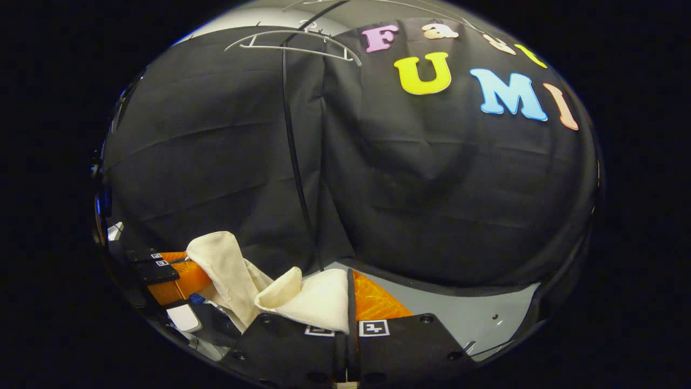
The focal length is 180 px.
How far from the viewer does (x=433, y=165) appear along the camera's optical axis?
0.67 m

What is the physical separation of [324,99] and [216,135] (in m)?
0.68

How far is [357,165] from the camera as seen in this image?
2.953ft

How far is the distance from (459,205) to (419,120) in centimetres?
46.4

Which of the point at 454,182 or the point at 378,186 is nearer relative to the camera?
the point at 454,182

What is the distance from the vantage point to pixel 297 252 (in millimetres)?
959

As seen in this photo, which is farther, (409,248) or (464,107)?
(409,248)

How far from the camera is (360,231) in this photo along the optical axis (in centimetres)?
95.3

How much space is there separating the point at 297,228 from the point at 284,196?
0.730 feet

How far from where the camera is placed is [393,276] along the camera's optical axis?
2.804 ft

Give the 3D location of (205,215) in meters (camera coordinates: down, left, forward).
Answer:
(0.091, 0.682, 0.626)

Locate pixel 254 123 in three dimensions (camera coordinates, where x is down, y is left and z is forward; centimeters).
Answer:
(-41.6, 45.0, 68.3)

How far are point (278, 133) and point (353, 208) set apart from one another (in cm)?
61.0

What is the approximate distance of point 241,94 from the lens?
0.58 meters

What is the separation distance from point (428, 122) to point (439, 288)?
0.93 m

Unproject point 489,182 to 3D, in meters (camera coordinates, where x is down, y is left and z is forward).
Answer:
(-0.074, -0.586, 0.531)

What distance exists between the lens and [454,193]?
2.080 ft

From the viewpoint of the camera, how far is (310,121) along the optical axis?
876mm

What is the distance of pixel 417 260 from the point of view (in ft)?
2.56

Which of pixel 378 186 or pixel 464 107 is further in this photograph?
pixel 378 186

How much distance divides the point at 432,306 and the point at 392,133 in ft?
3.17
